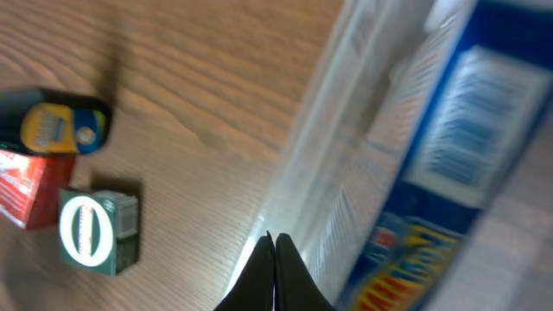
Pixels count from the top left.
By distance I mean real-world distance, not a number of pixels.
line length point x=320, y=48 to point x=121, y=61:
17 centimeters
lens-to-point x=170, y=49 distance:
22 centimeters
measured distance point x=69, y=247 to point x=200, y=237:
11 centimeters
